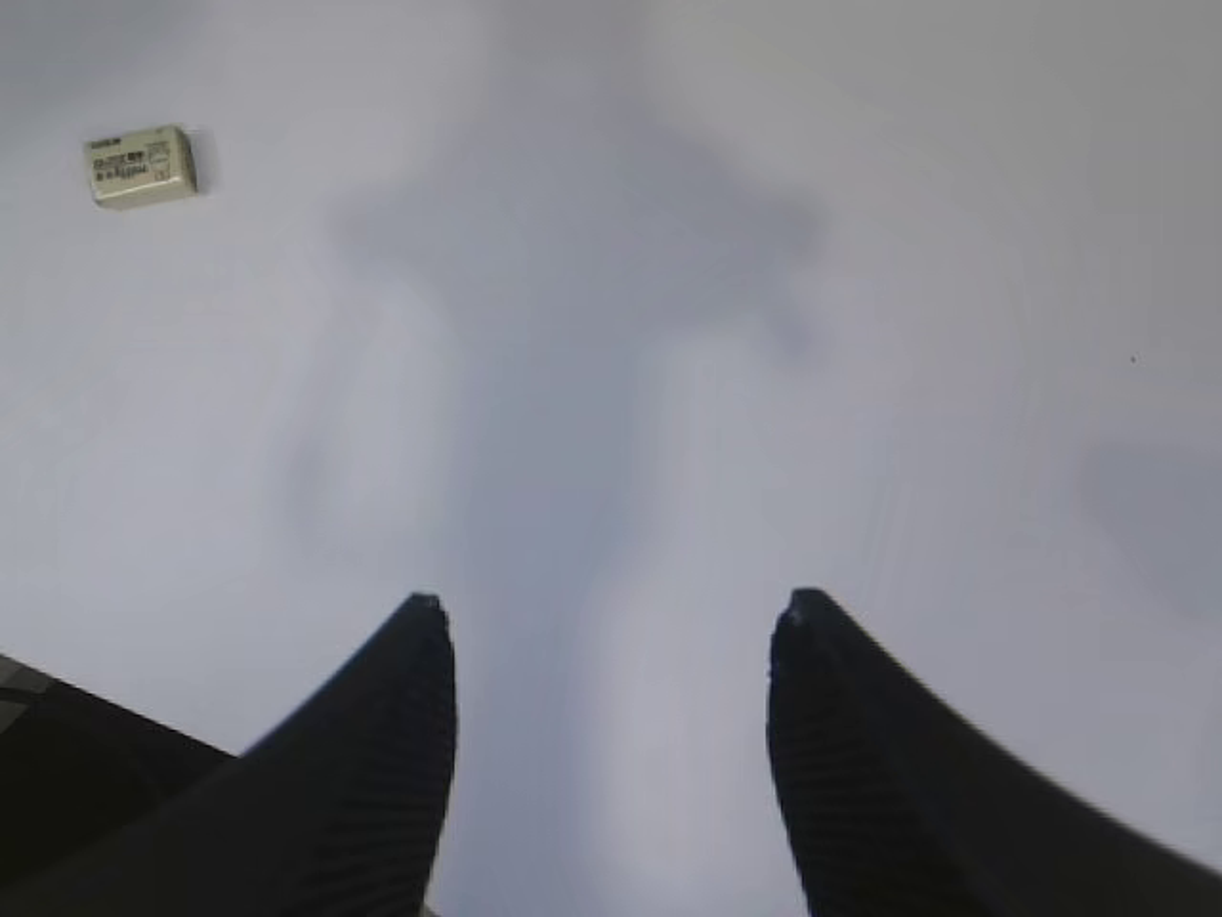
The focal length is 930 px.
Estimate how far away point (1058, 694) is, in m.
0.330
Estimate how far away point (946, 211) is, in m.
0.336
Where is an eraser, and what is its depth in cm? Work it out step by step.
Location: (140, 167)
Opposite edges: (136, 132), (149, 203)
Span in the image = sqrt((149 - 136)^2 + (203 - 132)^2) = 72 px
True span ≈ 2.4 cm
Depth = focal length * true span / span in the image = 930 * 2.4 / 72 = 31.0 cm
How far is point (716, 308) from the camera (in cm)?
33.5
